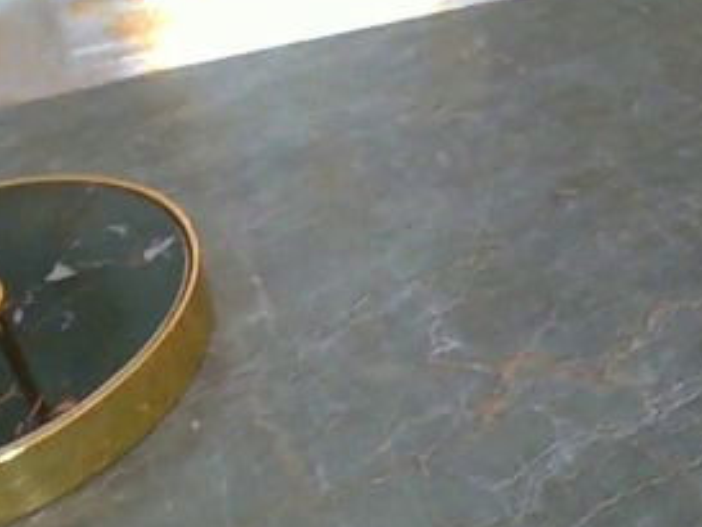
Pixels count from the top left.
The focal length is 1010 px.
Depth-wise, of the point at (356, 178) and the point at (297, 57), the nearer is the point at (356, 178).
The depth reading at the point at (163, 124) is 441 mm.
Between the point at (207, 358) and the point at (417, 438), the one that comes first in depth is the point at (417, 438).
